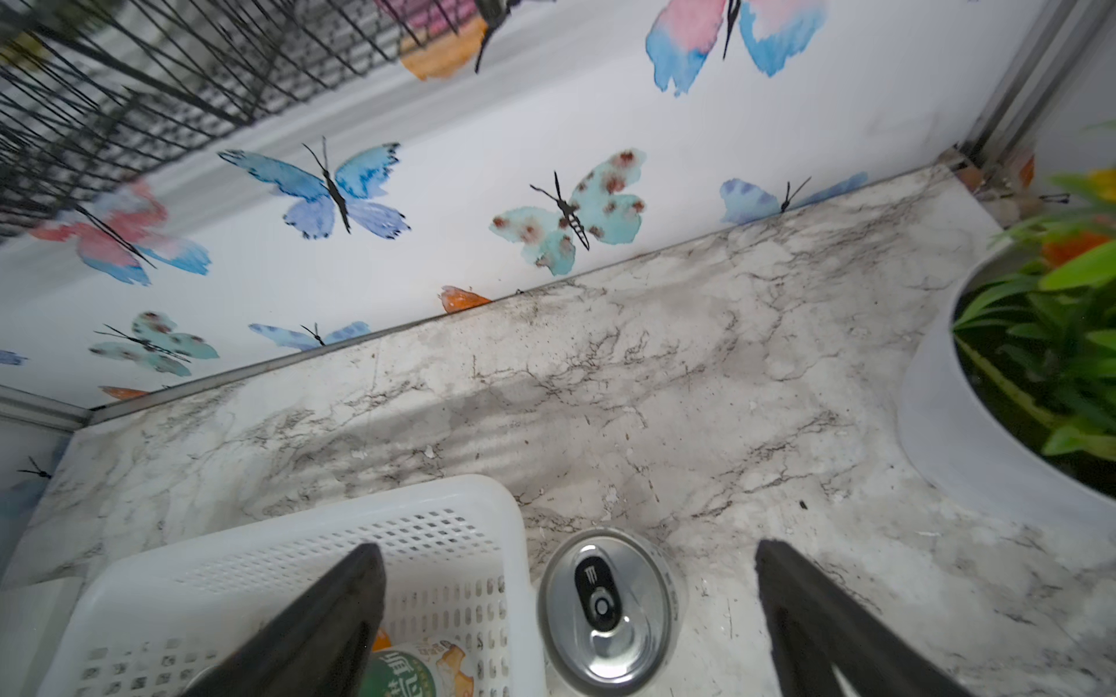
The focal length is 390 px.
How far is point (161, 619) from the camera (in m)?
0.291
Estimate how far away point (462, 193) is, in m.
0.345
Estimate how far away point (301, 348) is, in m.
0.500
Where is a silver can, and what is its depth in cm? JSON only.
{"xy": [610, 601], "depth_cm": 15.3}
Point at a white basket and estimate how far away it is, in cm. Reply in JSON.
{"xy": [180, 601], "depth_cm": 30.0}
